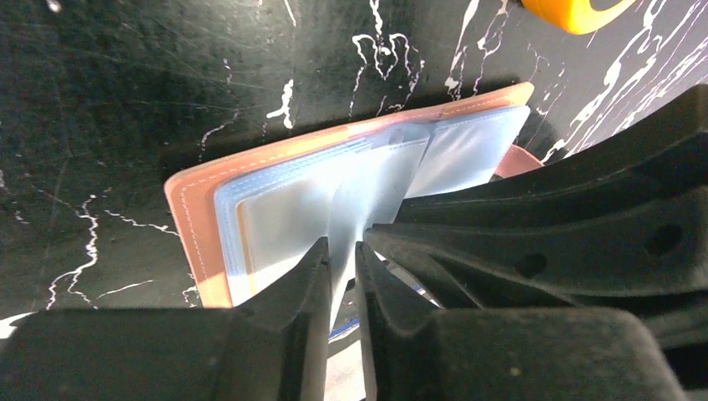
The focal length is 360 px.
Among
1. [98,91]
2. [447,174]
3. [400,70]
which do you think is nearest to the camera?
[98,91]

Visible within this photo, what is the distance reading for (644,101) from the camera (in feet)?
0.959

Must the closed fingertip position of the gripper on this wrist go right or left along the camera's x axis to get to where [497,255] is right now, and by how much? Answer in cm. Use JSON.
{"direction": "right", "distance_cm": 5.0}

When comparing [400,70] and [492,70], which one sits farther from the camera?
[492,70]

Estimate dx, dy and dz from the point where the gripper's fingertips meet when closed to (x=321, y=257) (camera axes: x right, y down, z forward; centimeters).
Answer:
(-0.7, 0.0, -2.8)

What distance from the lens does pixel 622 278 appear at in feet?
0.261

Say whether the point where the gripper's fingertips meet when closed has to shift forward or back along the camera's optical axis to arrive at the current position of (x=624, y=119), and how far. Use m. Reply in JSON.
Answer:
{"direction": "forward", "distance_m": 0.150}

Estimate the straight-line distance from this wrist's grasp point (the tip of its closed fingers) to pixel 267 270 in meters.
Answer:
0.031

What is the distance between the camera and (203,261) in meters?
0.125

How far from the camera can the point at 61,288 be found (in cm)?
10.8

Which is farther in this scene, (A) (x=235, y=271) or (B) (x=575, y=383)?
(A) (x=235, y=271)

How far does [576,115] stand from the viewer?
233 mm

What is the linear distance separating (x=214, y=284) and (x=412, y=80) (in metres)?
0.104

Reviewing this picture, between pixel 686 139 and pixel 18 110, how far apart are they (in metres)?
0.147

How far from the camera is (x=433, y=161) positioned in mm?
155

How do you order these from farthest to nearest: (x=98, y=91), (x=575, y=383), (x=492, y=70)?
(x=492, y=70) → (x=98, y=91) → (x=575, y=383)

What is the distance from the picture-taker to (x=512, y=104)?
0.165 metres

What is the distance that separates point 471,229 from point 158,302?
4.75 inches

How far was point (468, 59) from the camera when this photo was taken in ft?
0.436

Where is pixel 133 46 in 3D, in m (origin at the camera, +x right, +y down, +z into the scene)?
(-0.044, -0.032, 0.073)

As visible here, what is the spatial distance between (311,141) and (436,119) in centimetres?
5.3

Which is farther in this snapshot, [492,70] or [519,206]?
[492,70]

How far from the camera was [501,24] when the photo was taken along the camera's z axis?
128mm

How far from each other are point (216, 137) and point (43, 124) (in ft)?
0.121

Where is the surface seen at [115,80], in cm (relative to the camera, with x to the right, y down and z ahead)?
(-4.9, -2.6, 7.5)

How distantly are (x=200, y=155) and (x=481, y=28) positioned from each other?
0.102m

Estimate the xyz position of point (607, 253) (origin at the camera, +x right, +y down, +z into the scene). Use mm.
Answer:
(63, 12, 87)
